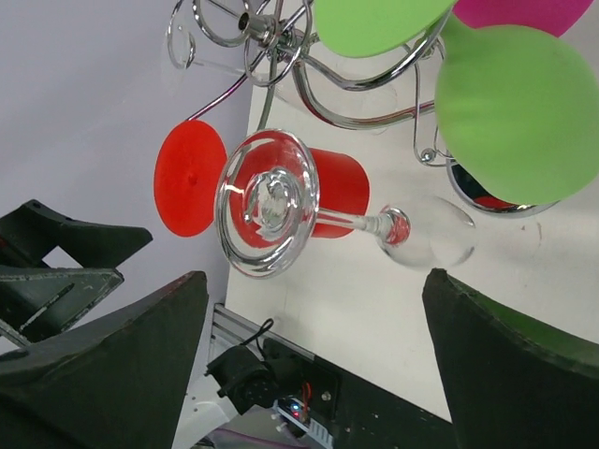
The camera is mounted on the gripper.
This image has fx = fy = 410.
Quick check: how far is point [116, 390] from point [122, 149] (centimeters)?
about 76 cm
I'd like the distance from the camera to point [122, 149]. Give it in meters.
about 0.76 m
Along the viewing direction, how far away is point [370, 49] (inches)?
about 5 in
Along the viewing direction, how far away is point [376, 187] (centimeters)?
about 58 cm
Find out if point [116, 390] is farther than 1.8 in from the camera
yes
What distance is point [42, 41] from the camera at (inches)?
about 27 in
